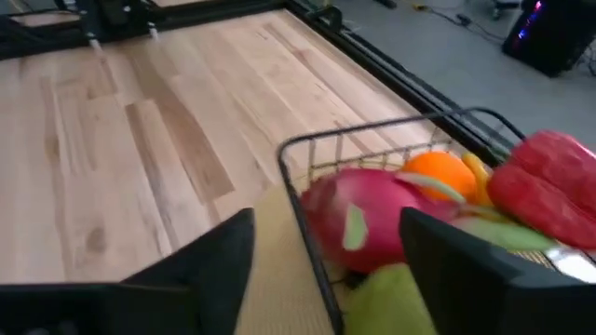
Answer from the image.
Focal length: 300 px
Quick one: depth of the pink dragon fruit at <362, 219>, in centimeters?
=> 22 centimeters.
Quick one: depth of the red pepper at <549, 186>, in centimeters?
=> 21 centimeters.
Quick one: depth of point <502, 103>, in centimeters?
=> 201 centimeters.
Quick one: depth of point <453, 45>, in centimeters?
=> 251 centimeters.
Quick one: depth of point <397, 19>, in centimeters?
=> 277 centimeters.
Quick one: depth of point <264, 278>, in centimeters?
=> 30 centimeters.
